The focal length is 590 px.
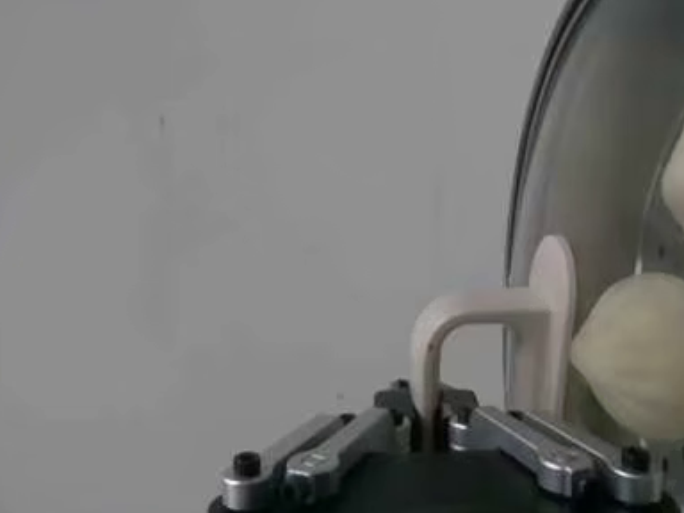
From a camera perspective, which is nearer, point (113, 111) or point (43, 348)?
point (113, 111)

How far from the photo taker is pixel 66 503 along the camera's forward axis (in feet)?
1.76

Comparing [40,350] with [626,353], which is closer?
[626,353]

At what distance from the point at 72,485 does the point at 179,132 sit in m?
0.32

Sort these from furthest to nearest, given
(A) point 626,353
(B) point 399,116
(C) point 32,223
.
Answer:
(C) point 32,223, (B) point 399,116, (A) point 626,353

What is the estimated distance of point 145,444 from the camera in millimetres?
522

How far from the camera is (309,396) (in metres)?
0.51

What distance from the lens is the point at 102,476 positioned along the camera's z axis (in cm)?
52.9

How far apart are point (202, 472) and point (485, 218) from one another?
0.33 m

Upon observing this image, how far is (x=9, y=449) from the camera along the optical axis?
53.4 cm

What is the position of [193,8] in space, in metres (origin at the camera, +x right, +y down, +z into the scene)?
(-0.114, -0.192, 0.463)

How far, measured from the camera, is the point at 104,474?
0.53 m

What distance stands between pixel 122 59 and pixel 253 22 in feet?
0.36

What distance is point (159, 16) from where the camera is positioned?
1.534ft

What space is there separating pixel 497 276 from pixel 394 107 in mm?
162

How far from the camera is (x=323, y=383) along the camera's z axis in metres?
0.51

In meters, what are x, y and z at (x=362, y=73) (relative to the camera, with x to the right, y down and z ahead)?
(0.017, -0.144, 0.464)
